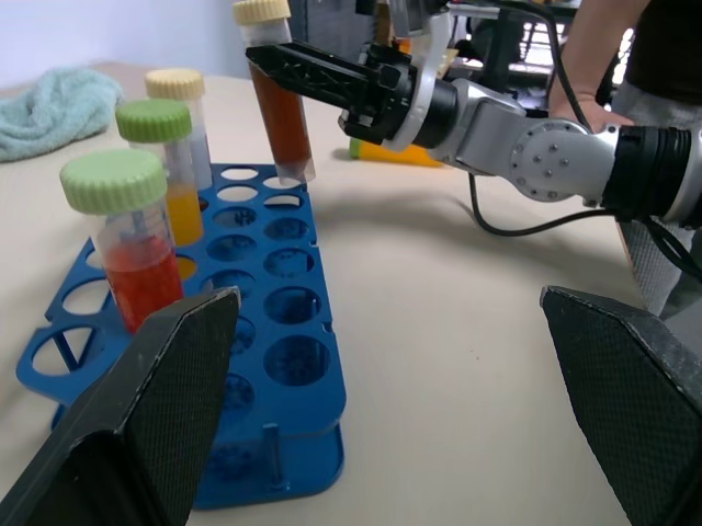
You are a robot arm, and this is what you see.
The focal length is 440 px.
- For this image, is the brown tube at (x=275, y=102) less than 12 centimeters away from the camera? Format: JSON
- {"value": false}
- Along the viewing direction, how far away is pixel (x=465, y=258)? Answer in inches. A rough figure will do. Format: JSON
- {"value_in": 13}
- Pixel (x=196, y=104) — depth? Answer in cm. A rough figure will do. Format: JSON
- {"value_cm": 27}
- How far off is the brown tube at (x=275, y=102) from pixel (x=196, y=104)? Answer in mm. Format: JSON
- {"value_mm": 49}
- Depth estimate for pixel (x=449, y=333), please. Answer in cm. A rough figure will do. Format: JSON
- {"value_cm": 26}
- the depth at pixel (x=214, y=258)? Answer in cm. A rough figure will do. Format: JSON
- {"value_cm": 24}
